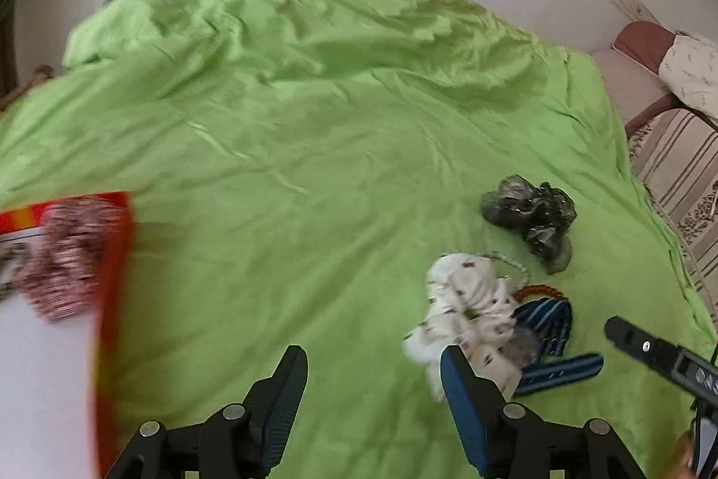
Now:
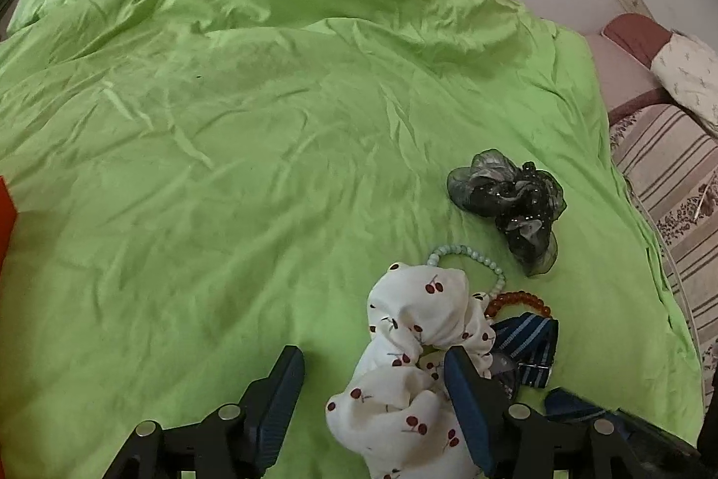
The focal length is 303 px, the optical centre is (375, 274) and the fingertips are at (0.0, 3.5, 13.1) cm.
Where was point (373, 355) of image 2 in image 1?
[435, 311]
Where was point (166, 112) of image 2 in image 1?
[260, 153]
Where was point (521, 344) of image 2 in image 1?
[542, 318]
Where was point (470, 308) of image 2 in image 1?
[496, 283]
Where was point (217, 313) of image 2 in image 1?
[323, 293]
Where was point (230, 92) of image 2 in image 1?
[306, 137]
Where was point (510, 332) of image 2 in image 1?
[532, 310]
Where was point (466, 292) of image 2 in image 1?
[492, 272]
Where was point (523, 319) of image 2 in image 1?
[542, 301]
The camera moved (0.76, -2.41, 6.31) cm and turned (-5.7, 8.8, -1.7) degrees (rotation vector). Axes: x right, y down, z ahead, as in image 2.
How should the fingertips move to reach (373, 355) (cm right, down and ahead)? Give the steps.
Same point in image 1: (435, 311)
Lens distortion: small
With the camera's turn undone = (435, 311) rotated by (5.7, -8.8, 1.7) degrees = (387, 281)
Shift in y = 281 - 355 = -74 px
Pixels from centre = 281 - 274 = 7 px
Depth = (focal length * move down - pixels from centre * move ahead) / shift = (303 * (-2.41) - 7 * 6.31) / (-74) = (-730.23 - 44.17) / (-74) = -774.4 / (-74) = 10.5 cm
Right of the camera = (x - centre x) * depth / focal length = (373 - 375) * 10.5 / 303 = -0.1 cm
Down from the camera = (y - centre y) * depth / focal length = (355 - 274) * 10.5 / 303 = 2.8 cm
From the fingertips = (right, down, depth) - fingertips = (-0.1, 2.8, 10.5) - (0.0, 3.5, 13.1) = (-0.1, -0.7, -2.6) cm
Between the fingers? maybe
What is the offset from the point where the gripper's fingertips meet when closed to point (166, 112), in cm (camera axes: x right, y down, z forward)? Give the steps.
Same point in image 1: (260, 153)
Lens distortion: too large to triangulate
Estimated depth ≈ 14.6 cm
Right of the camera ≈ -14.1 cm
Down from the camera ≈ -10.9 cm
From the fingertips = (right, down, depth) - fingertips = (-14.1, -10.9, 14.6) - (0.0, 3.5, 13.1) = (-14.1, -14.4, 1.5) cm
Between the fingers? no
